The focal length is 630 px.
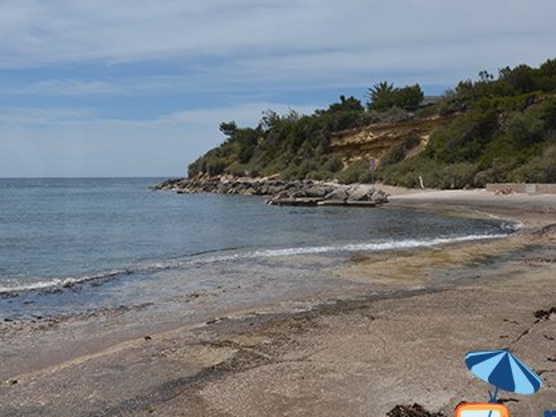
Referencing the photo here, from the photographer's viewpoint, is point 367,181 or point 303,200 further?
point 367,181

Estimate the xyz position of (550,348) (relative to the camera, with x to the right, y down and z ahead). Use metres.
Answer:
(2.83, 1.46, 6.48)

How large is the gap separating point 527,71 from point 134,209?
46.8m

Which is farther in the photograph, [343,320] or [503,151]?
[503,151]

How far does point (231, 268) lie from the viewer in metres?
15.3

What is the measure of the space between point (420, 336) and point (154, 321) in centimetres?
417

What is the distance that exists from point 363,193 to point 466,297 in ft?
109

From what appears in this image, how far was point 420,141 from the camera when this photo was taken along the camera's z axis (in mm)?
63941

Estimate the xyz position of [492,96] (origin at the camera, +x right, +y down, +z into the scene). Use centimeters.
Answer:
(2234, -1165, 6444)

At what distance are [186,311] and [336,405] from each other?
534 centimetres

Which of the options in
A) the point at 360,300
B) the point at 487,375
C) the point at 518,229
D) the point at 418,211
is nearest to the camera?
the point at 487,375

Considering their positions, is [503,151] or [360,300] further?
[503,151]

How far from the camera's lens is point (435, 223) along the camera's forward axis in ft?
85.1

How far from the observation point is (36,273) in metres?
15.5

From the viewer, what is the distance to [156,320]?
9.66 m

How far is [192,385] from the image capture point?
6.14m

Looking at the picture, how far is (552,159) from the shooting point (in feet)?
135

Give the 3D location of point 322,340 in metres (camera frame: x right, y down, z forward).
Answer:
(0.52, 1.55, 7.48)

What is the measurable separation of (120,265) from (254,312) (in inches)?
314

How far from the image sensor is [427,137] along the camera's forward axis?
6352 cm

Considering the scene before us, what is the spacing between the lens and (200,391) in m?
5.95

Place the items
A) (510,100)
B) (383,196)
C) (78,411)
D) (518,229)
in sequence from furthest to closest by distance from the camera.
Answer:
1. (510,100)
2. (383,196)
3. (518,229)
4. (78,411)

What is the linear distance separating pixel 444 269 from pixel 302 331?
6056mm
